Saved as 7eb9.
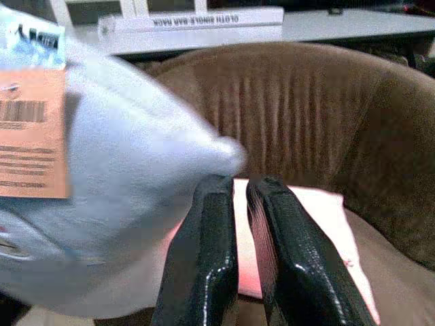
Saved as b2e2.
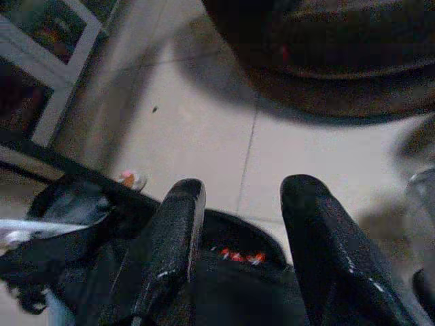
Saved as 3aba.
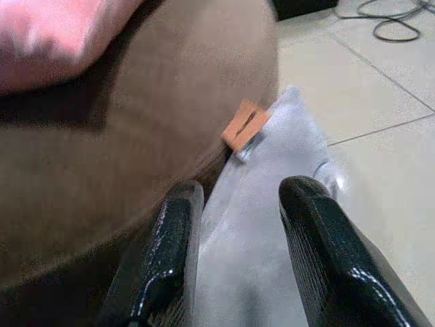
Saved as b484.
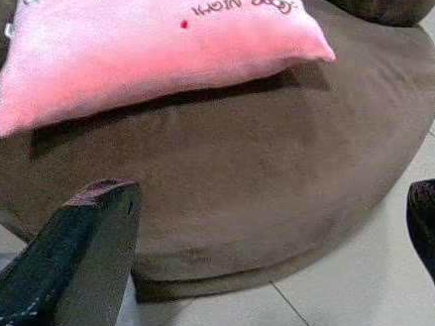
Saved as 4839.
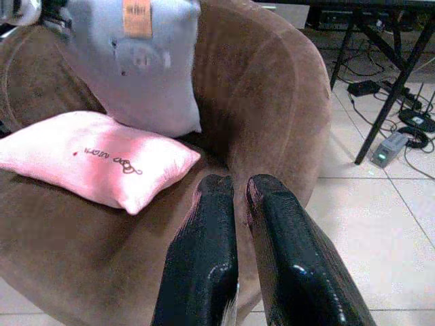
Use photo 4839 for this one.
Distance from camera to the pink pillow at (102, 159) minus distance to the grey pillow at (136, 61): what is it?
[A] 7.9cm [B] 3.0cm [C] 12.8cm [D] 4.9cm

A

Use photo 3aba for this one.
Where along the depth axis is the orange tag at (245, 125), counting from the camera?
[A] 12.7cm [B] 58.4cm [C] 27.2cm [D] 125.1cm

C

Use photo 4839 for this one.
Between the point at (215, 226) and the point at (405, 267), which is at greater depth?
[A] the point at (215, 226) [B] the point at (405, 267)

B

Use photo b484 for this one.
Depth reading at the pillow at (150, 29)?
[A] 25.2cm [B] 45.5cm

B

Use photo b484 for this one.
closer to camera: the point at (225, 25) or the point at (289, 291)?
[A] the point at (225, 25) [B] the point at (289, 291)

A

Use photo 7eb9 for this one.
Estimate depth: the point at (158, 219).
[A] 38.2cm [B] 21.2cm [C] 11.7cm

C

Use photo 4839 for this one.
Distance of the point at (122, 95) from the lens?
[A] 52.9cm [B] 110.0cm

A

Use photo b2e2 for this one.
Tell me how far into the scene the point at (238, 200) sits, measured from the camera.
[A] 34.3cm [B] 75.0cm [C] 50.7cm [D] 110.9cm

B

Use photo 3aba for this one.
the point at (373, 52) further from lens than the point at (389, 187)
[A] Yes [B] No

A

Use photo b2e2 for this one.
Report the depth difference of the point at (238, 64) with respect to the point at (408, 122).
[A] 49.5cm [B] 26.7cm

B

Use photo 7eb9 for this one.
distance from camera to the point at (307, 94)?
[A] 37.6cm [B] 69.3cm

B

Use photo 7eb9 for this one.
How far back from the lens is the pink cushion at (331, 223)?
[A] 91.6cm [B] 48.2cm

B

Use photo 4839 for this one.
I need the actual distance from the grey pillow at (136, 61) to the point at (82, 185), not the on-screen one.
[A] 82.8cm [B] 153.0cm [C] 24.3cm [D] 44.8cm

C

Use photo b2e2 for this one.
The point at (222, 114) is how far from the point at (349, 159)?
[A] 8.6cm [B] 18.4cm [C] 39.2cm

C

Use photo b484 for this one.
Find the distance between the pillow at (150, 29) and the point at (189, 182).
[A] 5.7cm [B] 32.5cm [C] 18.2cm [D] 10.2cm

C

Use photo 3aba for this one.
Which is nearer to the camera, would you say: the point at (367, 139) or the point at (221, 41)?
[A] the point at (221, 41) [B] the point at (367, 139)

A

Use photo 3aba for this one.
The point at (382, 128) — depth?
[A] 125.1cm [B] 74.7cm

B

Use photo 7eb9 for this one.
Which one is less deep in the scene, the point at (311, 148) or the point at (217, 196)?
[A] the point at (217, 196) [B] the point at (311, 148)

A

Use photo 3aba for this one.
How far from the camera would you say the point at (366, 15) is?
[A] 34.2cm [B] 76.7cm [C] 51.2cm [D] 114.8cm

D

